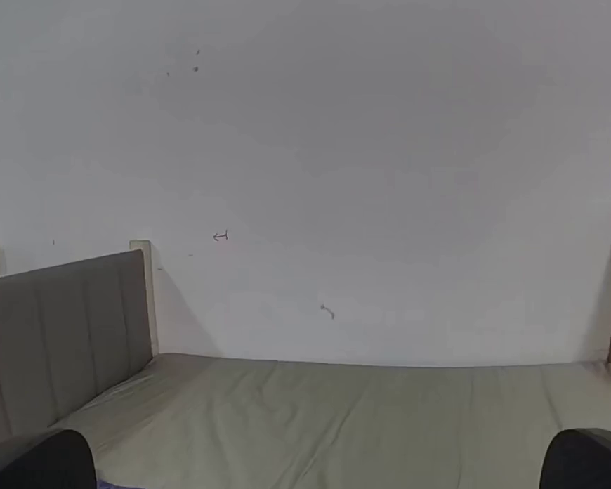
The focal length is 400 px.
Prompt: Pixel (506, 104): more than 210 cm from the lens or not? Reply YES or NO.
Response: NO

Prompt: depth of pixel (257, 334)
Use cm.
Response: About 123.1 cm

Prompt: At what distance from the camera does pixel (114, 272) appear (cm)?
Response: About 105.9 cm

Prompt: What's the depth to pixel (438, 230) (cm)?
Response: About 110.6 cm

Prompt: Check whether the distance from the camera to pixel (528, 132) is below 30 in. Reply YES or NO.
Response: NO

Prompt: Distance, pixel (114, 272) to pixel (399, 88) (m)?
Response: About 0.978 m

